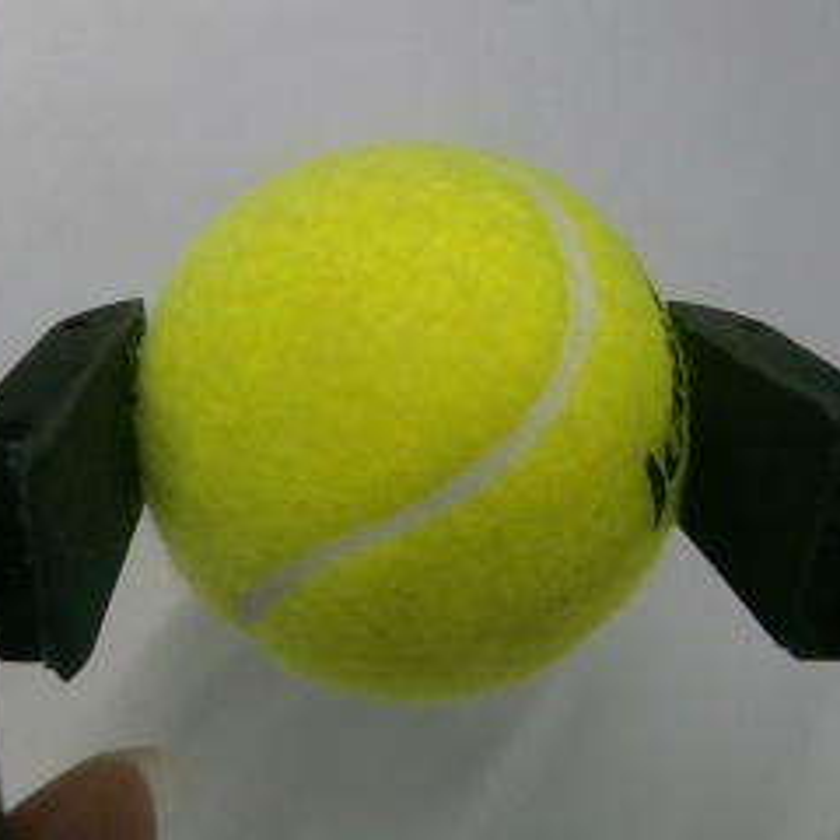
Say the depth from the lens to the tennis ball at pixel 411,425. Close to 79 mm.
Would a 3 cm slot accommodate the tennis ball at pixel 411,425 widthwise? no
